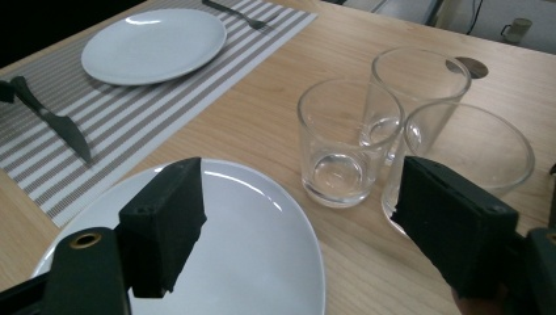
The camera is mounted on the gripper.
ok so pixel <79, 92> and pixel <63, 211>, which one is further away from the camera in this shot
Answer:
Pixel <79, 92>.
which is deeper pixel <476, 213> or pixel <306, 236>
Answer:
Pixel <306, 236>.
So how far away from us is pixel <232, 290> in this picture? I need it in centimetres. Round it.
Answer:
20 cm.
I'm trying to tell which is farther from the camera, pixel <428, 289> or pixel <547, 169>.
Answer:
Pixel <547, 169>.
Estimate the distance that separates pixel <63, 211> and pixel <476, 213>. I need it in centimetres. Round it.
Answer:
31 cm.
